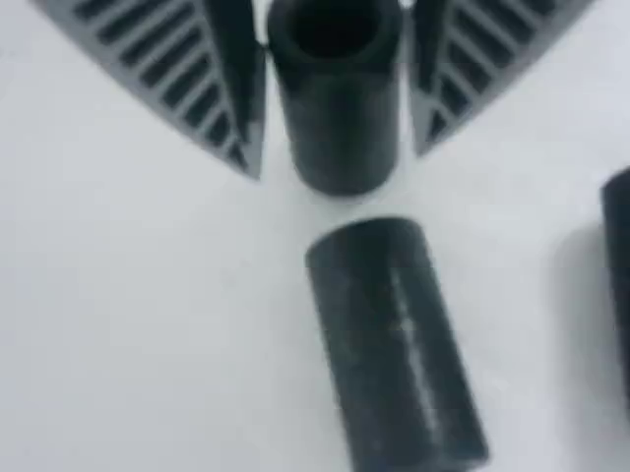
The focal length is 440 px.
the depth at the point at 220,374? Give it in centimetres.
about 17.1 centimetres
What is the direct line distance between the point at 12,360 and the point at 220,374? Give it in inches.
about 3.1 inches
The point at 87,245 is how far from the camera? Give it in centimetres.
about 15.5 centimetres
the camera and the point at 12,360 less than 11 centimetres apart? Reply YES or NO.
NO
